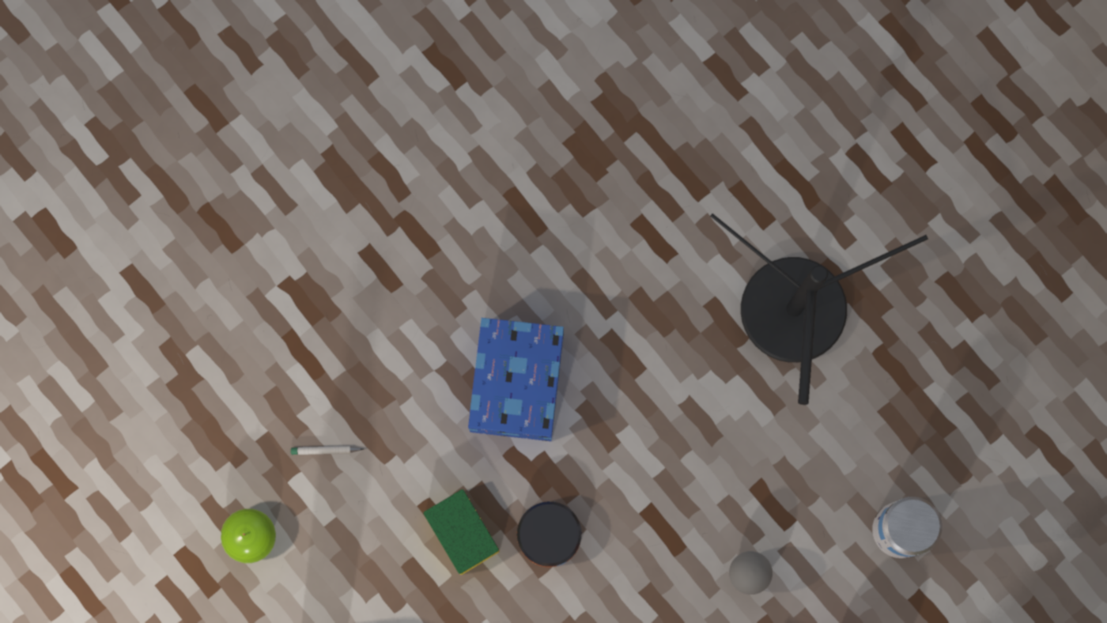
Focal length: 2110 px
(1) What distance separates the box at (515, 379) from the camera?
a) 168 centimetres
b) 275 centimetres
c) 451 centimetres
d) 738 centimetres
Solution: b
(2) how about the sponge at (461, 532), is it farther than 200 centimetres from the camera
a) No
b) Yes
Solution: b
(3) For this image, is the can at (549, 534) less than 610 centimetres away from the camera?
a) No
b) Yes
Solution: b
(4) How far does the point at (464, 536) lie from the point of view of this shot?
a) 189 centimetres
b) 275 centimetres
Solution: b
